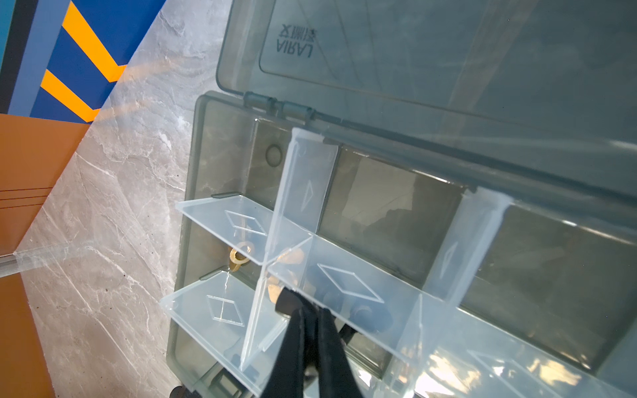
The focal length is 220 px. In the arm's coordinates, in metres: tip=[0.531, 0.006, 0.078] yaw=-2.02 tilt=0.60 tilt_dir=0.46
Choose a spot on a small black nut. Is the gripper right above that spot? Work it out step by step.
Small black nut: pixel (288, 302)
Going straight down, the gripper lands at: (309, 320)
Gap right in the picture: about -0.013 m
Gap up in the picture: about 0.002 m
Picture right, in the arm's axes = (cos(yaw), sin(yaw)) = (cos(-2.02), sin(-2.02)) = (-0.434, -0.901)
Picture up, in the arm's axes = (-sin(yaw), cos(yaw)) = (0.901, -0.434)
Move = gap right * picture right + gap up * picture up = -0.013 * (-0.434, -0.901) + 0.002 * (0.901, -0.434) = (0.007, 0.011) m
New position = tip + move = (0.531, 0.006) + (0.007, 0.011) = (0.538, 0.017) m
Distance to move = sqrt(0.007^2 + 0.011^2) = 0.013 m
Lined up (within 0.02 m)? 0.013 < 0.02, so yes
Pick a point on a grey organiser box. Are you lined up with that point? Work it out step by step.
Grey organiser box: pixel (193, 173)
Going straight down, the gripper lands at: (309, 320)
Gap right in the picture: about -0.089 m
Gap up in the picture: about 0.056 m
Picture right, in the arm's axes = (cos(yaw), sin(yaw)) = (cos(-2.02), sin(-2.02)) = (-0.434, -0.901)
Picture up, in the arm's axes = (-sin(yaw), cos(yaw)) = (0.901, -0.434)
Move = gap right * picture right + gap up * picture up = -0.089 * (-0.434, -0.901) + 0.056 * (0.901, -0.434) = (0.089, 0.056) m
New position = tip + move = (0.531, 0.006) + (0.089, 0.056) = (0.620, 0.062) m
Distance to move = sqrt(0.089^2 + 0.056^2) = 0.105 m
Lined up (within 0.02 m)? 0.105 >= 0.02, so no
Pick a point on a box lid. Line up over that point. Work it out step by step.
Box lid: pixel (414, 52)
Going straight down, the gripper lands at: (309, 320)
Gap right in the picture: about 0.032 m
Gap up in the picture: about 0.116 m
Picture right, in the arm's axes = (cos(yaw), sin(yaw)) = (cos(-2.02), sin(-2.02)) = (-0.434, -0.901)
Picture up, in the arm's axes = (-sin(yaw), cos(yaw)) = (0.901, -0.434)
Move = gap right * picture right + gap up * picture up = 0.032 * (-0.434, -0.901) + 0.116 * (0.901, -0.434) = (0.091, -0.079) m
New position = tip + move = (0.531, 0.006) + (0.091, -0.079) = (0.622, -0.073) m
Distance to move = sqrt(0.091^2 + (-0.079)^2) = 0.121 m
Lined up already (within 0.02 m)? 0.121 >= 0.02, so no
